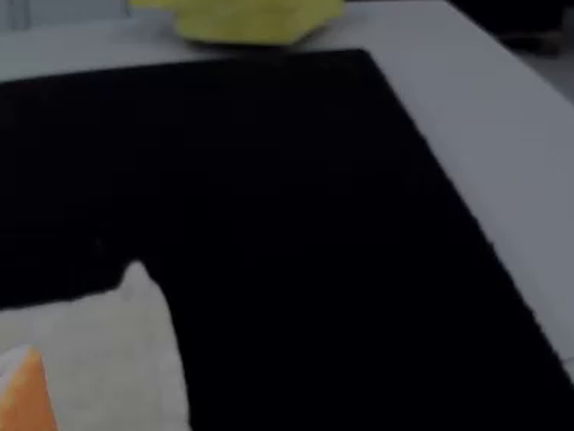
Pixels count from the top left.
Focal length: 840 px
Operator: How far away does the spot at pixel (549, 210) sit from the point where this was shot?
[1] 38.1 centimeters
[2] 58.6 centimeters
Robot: 2
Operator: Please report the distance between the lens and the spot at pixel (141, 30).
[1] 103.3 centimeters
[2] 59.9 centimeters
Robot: 1
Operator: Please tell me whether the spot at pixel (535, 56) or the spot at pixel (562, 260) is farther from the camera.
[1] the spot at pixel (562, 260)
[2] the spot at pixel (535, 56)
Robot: 2
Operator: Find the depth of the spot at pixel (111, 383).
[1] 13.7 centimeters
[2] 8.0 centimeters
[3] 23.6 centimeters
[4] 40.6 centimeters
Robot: 4
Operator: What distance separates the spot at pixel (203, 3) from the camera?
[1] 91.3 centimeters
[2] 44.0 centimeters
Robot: 1
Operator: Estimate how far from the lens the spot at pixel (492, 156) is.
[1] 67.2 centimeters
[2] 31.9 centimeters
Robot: 1
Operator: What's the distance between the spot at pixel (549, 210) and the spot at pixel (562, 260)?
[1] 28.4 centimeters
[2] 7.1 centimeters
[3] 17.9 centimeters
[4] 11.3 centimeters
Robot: 2
